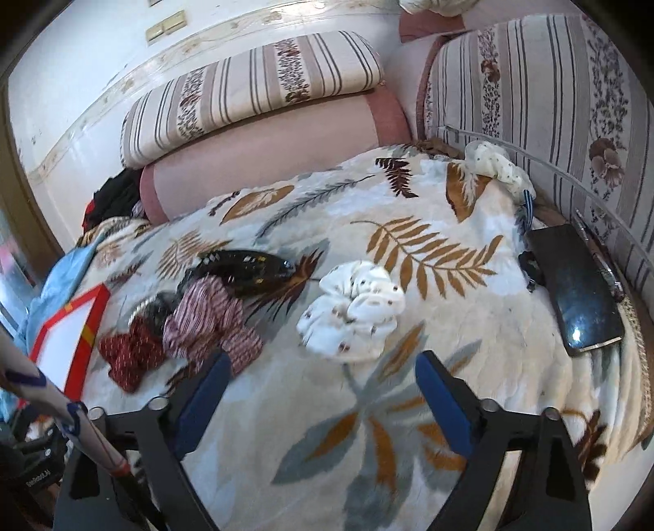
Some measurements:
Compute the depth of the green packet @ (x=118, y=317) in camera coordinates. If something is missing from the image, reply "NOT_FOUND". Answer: NOT_FOUND
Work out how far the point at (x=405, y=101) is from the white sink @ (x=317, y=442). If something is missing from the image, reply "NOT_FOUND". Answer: NOT_FOUND
Do you see a white scrunchie anywhere? Answer: yes
Calculate the distance from the point at (x=362, y=242) to the point at (x=215, y=327). Answer: roughly 19 cm
